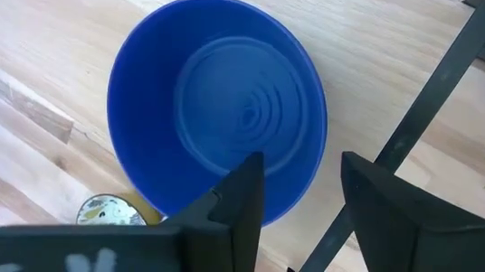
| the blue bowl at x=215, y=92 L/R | left |
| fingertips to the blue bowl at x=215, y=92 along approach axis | 5.3 centimeters |
